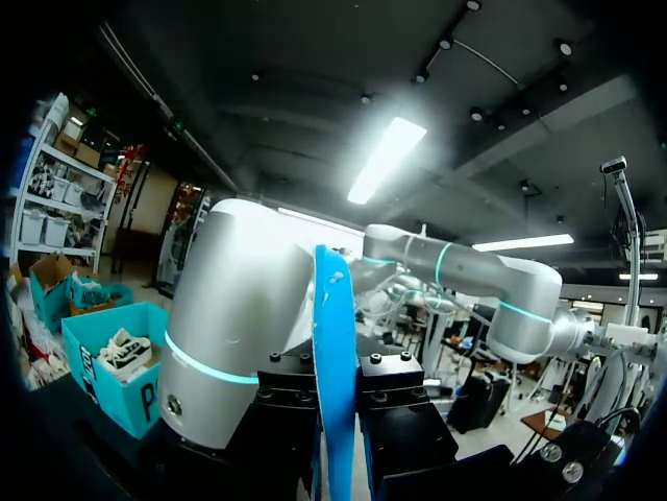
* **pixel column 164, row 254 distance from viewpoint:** 10.9 feet.
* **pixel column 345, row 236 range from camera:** 14.2 feet.
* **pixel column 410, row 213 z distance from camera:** 12.5 feet.
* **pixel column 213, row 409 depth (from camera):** 0.3 feet.
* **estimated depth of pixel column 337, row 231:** 14.2 feet.
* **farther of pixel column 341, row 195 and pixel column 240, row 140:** Pixel column 341, row 195.
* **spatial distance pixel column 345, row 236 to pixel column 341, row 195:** 2.7 feet.
